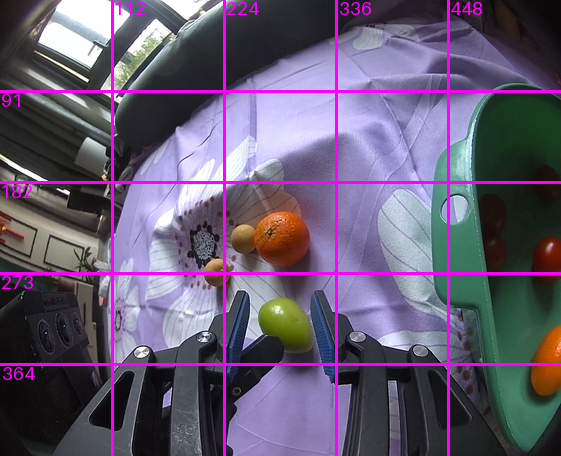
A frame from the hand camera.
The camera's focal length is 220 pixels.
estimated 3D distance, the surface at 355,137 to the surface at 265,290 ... 15 centimeters.
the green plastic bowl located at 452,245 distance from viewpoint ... 6 centimeters.
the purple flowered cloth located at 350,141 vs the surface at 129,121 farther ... The surface at 129,121.
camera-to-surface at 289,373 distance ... 14 centimeters.
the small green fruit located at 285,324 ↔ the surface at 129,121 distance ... 71 centimeters.
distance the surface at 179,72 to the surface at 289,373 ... 61 centimeters.
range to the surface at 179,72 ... 36 centimeters.
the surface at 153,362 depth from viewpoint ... 6 centimeters.
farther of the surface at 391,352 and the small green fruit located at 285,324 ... The small green fruit located at 285,324.
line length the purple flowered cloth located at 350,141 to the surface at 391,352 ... 15 centimeters.
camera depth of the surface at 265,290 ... 19 centimeters.
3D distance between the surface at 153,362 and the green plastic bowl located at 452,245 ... 12 centimeters.
